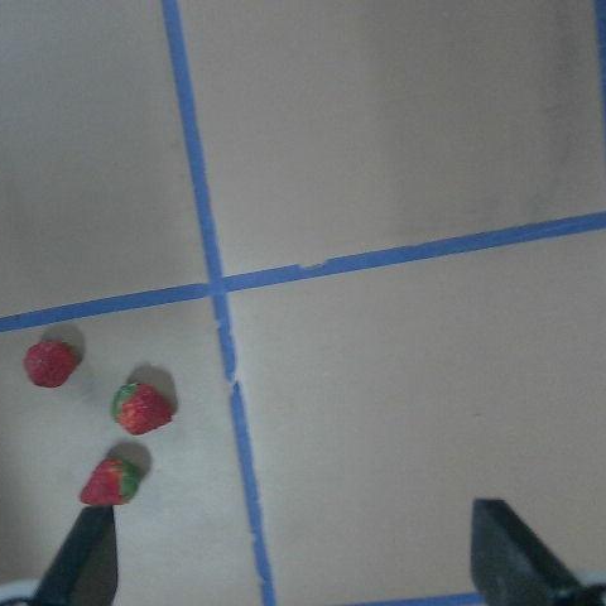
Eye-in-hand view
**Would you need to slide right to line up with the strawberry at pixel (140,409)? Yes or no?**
No

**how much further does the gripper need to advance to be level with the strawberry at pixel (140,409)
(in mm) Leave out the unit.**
201

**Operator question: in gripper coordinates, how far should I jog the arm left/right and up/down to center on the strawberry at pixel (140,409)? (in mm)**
left 79 / down 28

